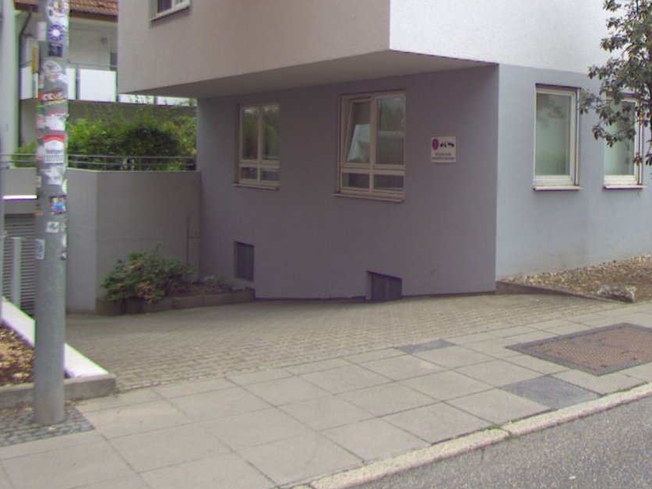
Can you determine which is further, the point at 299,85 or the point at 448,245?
the point at 299,85

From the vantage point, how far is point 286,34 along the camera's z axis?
35.1 feet

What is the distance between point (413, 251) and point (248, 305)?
3.14m

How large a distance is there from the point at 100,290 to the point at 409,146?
8.58 metres

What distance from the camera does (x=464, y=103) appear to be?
33.6 feet

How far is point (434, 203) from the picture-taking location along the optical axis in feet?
35.9

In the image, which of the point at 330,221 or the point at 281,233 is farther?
the point at 281,233

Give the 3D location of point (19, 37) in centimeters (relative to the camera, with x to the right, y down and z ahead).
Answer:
(-977, -647, 2624)

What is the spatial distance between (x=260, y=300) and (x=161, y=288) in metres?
1.90

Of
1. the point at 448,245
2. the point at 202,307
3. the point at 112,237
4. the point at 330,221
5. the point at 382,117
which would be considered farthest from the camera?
the point at 112,237

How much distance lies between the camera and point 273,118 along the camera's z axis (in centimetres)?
1601

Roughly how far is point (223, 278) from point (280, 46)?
627 cm

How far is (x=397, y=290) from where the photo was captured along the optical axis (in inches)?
467

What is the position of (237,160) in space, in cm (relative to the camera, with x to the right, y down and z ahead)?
(-181, -170, 1655)

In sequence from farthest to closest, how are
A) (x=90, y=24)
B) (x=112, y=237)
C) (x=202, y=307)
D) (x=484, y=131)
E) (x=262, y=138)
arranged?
(x=90, y=24) → (x=262, y=138) → (x=112, y=237) → (x=202, y=307) → (x=484, y=131)

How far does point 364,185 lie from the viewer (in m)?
13.2

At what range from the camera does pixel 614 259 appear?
36.0 feet

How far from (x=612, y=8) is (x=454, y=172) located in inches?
132

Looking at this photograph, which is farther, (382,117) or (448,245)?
(382,117)

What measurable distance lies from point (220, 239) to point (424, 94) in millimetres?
7548

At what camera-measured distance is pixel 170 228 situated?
1788 cm

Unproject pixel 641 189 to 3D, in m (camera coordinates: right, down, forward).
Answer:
(4.82, -0.78, 11.27)

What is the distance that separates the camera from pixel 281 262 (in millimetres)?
14975
